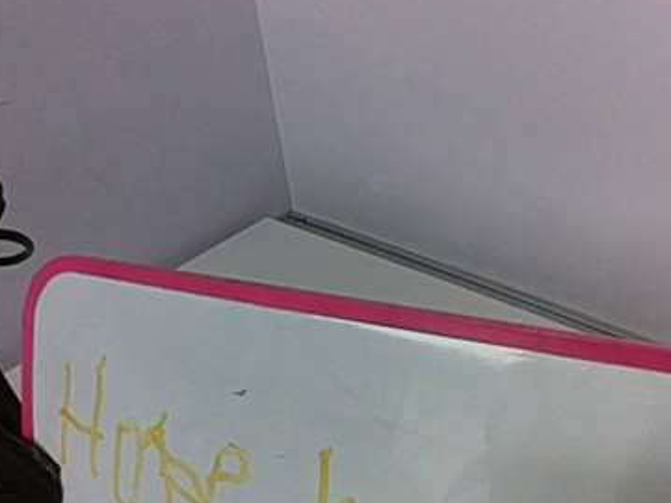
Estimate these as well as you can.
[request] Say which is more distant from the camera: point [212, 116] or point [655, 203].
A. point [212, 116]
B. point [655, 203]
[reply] A
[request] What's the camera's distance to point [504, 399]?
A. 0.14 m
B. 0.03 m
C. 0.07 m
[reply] A
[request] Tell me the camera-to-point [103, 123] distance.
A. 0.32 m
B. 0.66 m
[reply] B
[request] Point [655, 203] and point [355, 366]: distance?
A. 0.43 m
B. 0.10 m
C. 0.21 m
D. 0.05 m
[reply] A
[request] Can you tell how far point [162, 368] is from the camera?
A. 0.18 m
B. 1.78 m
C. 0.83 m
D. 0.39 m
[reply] A
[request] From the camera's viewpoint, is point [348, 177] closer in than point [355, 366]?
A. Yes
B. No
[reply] B
